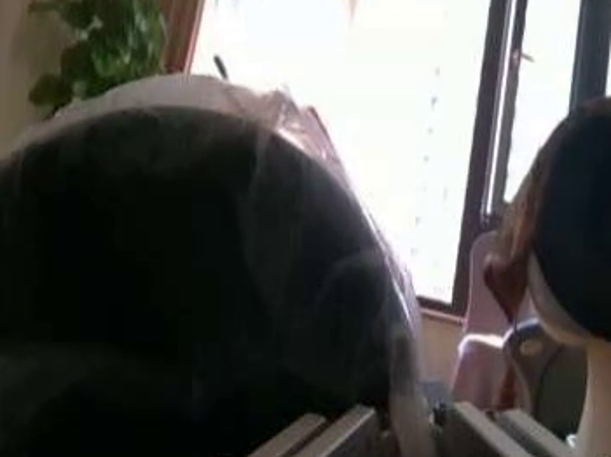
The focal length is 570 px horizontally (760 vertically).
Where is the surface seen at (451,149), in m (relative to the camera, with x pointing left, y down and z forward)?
(-0.910, -0.372, 3.453)

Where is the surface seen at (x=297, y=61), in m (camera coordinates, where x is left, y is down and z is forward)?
(0.042, -0.811, 3.684)

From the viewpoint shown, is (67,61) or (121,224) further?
(67,61)

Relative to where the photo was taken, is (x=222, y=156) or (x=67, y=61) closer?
(x=222, y=156)

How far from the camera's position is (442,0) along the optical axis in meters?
3.582

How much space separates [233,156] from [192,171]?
0.056 ft

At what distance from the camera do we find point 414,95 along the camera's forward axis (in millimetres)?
3562

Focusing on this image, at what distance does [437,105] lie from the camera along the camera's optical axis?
11.523 feet

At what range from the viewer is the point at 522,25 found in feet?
10.236

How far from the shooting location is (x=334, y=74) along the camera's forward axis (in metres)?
3.582

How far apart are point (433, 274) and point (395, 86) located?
3.093 ft

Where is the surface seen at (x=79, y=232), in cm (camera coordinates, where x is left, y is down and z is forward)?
(8.9, 0.1, 23.6)

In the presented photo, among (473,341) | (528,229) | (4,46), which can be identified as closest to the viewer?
(528,229)

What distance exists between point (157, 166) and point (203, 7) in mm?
3951

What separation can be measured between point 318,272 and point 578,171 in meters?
0.492

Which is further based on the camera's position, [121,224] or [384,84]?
[384,84]

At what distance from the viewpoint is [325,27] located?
143.88 inches

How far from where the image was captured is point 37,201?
230mm

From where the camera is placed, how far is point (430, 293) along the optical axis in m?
3.286

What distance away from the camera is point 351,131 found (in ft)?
12.031

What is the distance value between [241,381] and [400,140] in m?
3.413

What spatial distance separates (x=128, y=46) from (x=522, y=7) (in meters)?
2.240

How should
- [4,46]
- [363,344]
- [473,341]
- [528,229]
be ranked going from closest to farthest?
[363,344] < [528,229] < [473,341] < [4,46]
